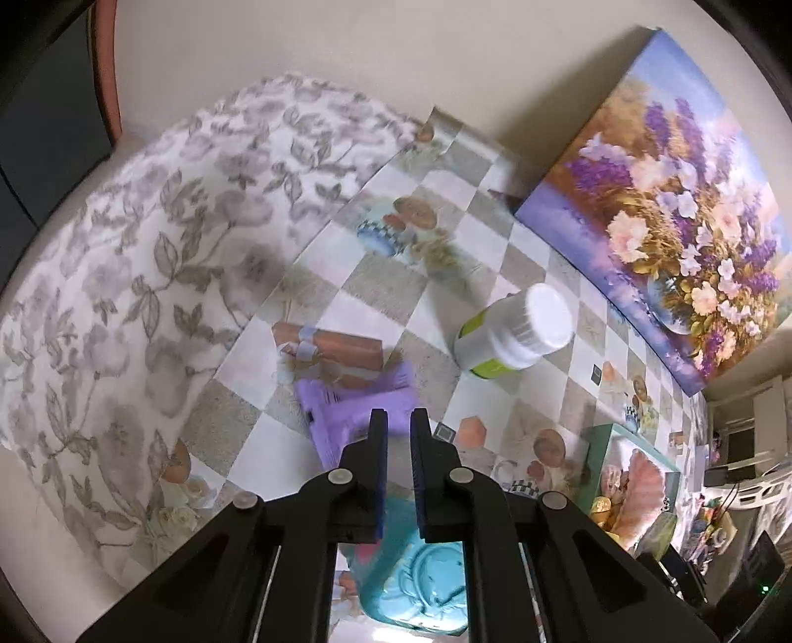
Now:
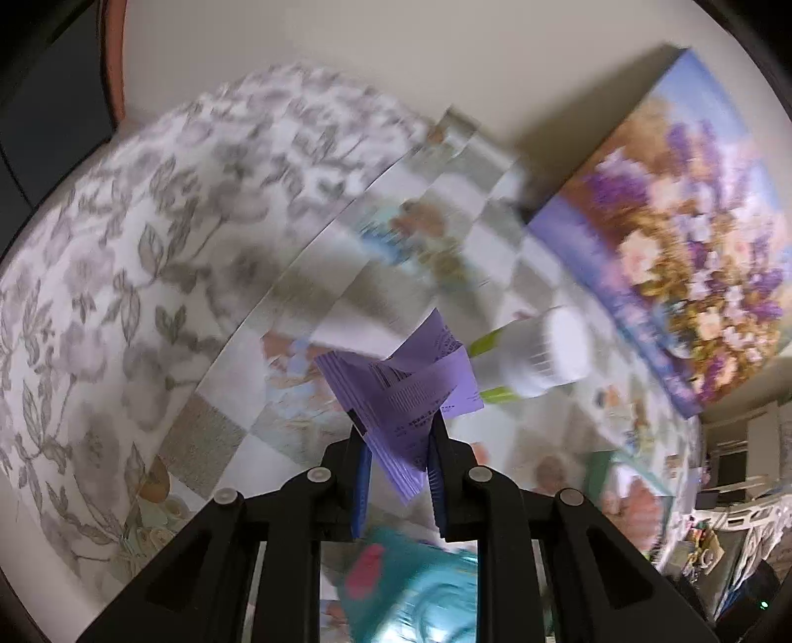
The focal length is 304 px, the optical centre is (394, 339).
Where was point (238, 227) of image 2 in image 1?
[245, 230]
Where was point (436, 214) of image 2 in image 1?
[427, 209]
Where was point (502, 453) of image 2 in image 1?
[499, 427]
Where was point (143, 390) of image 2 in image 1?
[165, 380]
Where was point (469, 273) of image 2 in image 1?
[460, 260]
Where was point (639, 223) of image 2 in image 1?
[624, 204]
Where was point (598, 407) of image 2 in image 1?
[595, 382]
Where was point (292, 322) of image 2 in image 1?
[299, 312]
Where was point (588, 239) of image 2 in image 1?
[575, 223]
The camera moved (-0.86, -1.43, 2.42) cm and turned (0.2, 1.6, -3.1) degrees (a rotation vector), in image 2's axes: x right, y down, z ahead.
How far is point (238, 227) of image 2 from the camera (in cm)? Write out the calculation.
In image 1: (245, 230)
Lens distortion: too large to triangulate
Estimated depth ≈ 23.3 cm
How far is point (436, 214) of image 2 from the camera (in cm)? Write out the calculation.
In image 1: (427, 209)
Lens distortion: too large to triangulate
Estimated depth ≈ 31.5 cm
